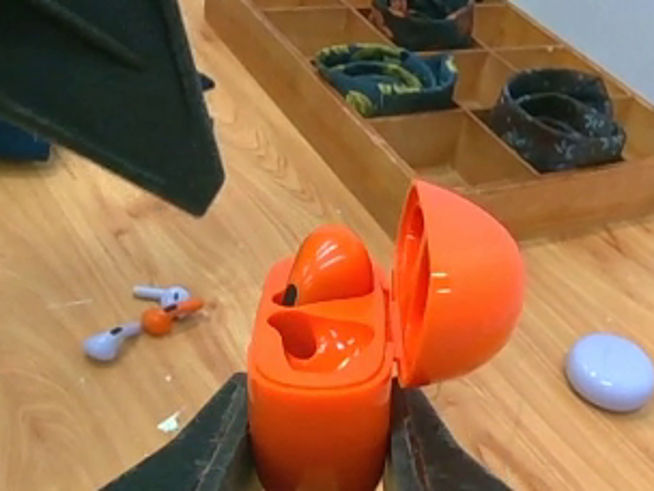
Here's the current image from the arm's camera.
- Depth estimate for the spot at pixel (108,459), please. Measure in cm. Leave out the unit.
= 36.3
- If I drew a straight line from the spot at pixel (345,9) to the spot at pixel (618,181), how long would it be? Measure in cm. Leave out the unit.
= 26.7
- Check if the spot at pixel (69,365) is closer to camera than the spot at pixel (345,9). Write 1 for yes and 0 for no.
= 1
- Compute the depth of the spot at pixel (618,181) in camera coordinates. Measure in cm. Leave out the unit.
= 56.8
- How far from the spot at pixel (519,13) is the spot at pixel (54,313)? Measure in cm. Leave out the unit.
= 51.4
